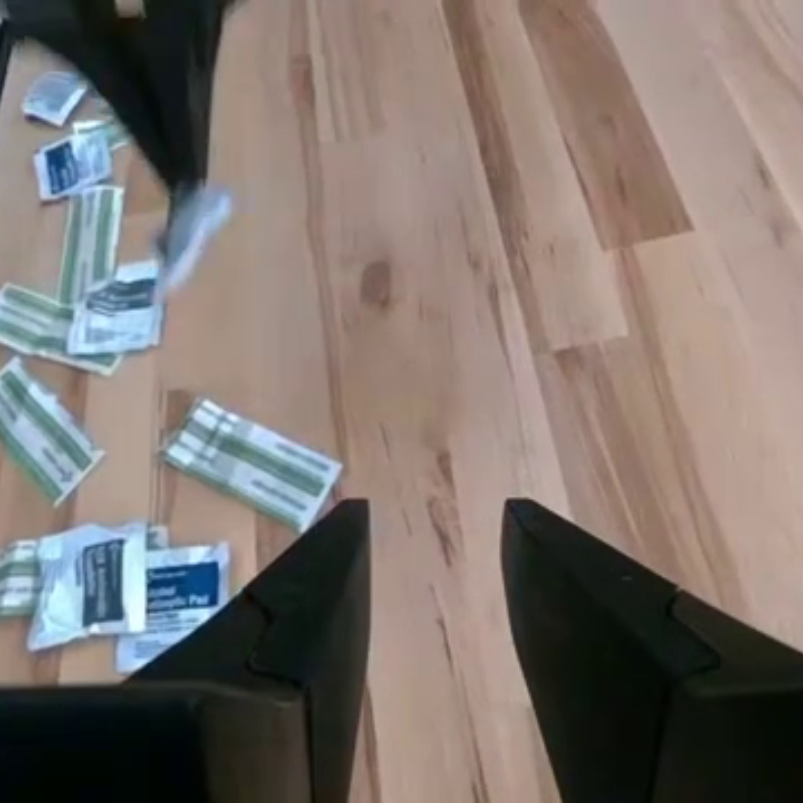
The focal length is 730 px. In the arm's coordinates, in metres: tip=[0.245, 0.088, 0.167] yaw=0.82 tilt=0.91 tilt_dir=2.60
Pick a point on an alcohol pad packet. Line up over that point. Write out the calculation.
Alcohol pad packet: at (88, 556)
Going straight down, the gripper lands at: (536, 691)
Error right in the picture: about -0.185 m
Error up in the picture: about 0.059 m
Picture right, in the arm's axes = (cos(yaw), sin(yaw)) = (cos(0.82), sin(0.82)) = (0.682, 0.731)
Picture up, in the arm's axes = (-sin(yaw), cos(yaw)) = (-0.731, 0.682)
Move = error right * picture right + error up * picture up = -0.185 * (0.682, 0.731) + 0.059 * (-0.731, 0.682) = (-0.169, -0.095) m
Goal = tip + move = (0.245, 0.088) + (-0.169, -0.095) = (0.076, -0.007) m
Distance to move = sqrt((-0.169)^2 + (-0.095)^2) = 0.194 m
Already lined up (within 0.02 m)? 0.194 >= 0.02, so no
